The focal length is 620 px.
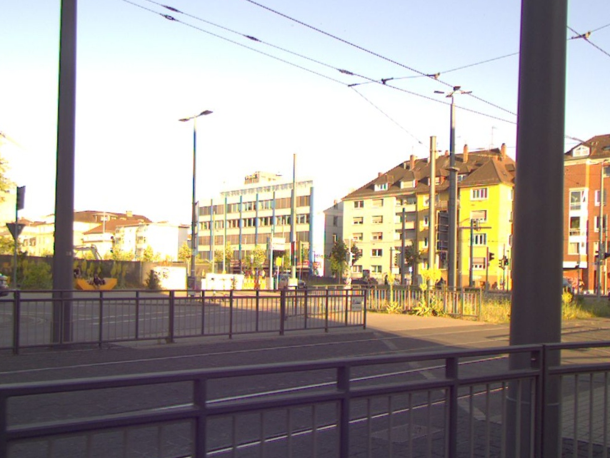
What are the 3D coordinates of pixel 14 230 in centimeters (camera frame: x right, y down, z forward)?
(-853, 4, 1743)

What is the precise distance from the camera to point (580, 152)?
276 ft

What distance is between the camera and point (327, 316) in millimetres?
17124

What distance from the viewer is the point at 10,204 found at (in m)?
17.3

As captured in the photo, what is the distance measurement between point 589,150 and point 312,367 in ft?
279

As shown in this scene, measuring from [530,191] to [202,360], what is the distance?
5696 millimetres

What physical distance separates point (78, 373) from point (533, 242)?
223 inches

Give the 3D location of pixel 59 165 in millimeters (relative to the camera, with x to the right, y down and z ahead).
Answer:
(-4085, -1014, 10009)

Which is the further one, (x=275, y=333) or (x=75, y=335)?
(x=275, y=333)

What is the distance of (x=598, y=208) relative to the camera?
8313cm

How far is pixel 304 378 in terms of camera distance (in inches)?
302

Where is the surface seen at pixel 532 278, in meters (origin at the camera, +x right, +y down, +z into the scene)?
(1.56, 0.34, 4.42)

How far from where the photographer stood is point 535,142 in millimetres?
4523

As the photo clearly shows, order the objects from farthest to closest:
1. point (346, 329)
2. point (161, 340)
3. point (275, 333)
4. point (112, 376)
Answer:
point (346, 329)
point (275, 333)
point (161, 340)
point (112, 376)

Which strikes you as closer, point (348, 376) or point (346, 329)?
point (348, 376)

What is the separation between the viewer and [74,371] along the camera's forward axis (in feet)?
25.0

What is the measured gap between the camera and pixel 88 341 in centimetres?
1027

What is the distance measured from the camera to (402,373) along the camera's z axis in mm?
8245

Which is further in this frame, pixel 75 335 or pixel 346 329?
pixel 346 329

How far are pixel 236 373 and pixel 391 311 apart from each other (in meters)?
12.5

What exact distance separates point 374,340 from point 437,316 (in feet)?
21.2

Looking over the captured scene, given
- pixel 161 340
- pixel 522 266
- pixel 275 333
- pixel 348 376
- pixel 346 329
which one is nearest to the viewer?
pixel 522 266

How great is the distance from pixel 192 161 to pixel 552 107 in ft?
87.5
